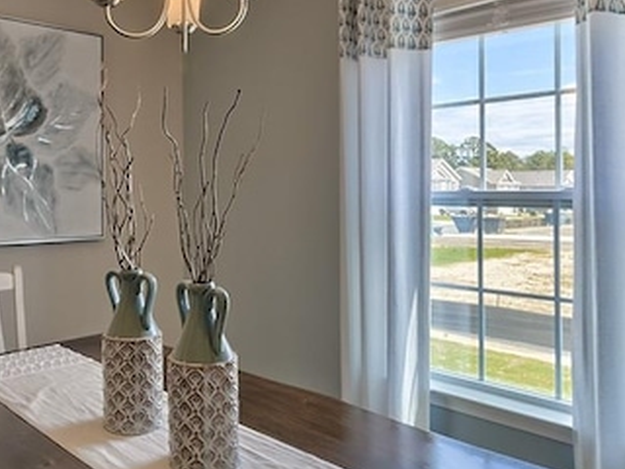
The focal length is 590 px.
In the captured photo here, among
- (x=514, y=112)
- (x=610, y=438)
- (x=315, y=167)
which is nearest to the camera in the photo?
(x=610, y=438)

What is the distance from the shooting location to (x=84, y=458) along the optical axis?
1124 mm

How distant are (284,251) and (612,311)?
1.36 meters

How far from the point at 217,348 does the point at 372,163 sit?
144cm

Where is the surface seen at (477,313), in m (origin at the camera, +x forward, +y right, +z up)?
(2.40, 0.60, -0.30)

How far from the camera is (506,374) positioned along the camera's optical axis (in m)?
2.33

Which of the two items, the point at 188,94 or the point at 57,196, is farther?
the point at 188,94

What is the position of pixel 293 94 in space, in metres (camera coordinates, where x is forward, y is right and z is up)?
(2.77, -0.10, 0.64)

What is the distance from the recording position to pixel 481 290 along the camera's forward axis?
2.39 m

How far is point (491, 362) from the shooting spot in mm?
2372

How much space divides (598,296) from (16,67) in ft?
7.83

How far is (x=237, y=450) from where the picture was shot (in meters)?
1.16

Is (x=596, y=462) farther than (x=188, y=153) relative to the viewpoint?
No

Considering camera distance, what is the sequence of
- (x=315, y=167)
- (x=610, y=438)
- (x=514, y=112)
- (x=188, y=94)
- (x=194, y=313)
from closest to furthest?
(x=194, y=313)
(x=610, y=438)
(x=514, y=112)
(x=315, y=167)
(x=188, y=94)

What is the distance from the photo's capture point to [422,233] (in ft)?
7.76

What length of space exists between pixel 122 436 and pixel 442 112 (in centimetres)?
178

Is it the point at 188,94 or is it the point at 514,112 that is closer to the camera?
the point at 514,112

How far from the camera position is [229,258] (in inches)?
121

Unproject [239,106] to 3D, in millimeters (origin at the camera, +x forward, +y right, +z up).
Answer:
(2975, -376, 639)

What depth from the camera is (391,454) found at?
4.13ft

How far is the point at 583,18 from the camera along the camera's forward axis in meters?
1.94

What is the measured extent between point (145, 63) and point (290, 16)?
0.83 metres

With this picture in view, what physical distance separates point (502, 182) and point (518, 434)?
0.89 metres
